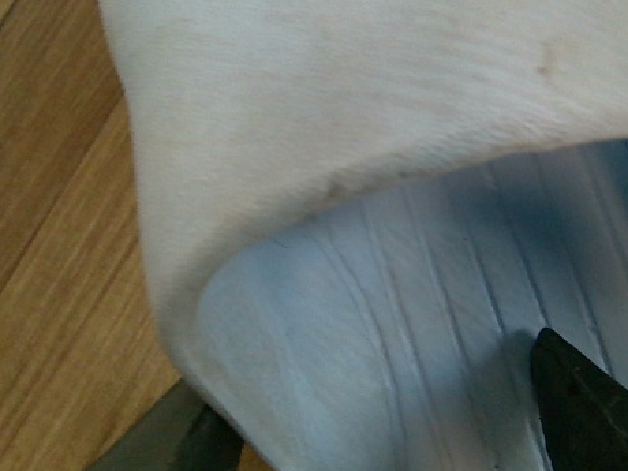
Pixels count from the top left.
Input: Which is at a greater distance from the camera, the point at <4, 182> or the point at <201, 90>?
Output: point at <4, 182>
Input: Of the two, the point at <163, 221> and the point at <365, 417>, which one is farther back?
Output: point at <365, 417>
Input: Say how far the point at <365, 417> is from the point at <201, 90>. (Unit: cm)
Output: 6.2
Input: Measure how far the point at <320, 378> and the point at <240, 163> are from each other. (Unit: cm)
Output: 4.8
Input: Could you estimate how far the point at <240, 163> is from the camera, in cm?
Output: 6.2
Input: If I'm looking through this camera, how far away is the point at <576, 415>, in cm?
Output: 7.9
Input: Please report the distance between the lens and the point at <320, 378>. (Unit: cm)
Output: 9.5
